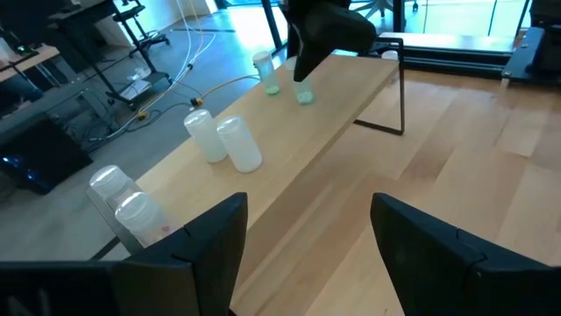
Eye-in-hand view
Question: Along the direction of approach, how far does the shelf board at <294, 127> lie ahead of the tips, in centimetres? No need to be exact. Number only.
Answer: 26

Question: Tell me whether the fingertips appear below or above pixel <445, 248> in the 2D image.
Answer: above

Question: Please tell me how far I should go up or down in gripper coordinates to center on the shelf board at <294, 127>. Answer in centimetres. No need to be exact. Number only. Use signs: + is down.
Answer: 3

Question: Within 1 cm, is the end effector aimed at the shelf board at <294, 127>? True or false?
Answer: false

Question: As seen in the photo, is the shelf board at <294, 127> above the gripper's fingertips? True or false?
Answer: true

